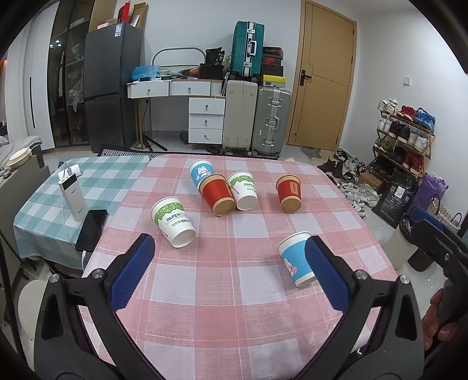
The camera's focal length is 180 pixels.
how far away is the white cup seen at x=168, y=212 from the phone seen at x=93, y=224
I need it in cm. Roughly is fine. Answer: about 32 cm
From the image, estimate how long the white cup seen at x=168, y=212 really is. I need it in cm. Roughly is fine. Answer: about 10 cm
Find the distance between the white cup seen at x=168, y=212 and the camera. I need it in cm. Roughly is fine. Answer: about 33 cm
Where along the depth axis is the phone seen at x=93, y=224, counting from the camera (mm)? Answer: about 419 mm
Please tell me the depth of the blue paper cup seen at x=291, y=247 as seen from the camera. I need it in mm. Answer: about 285 mm
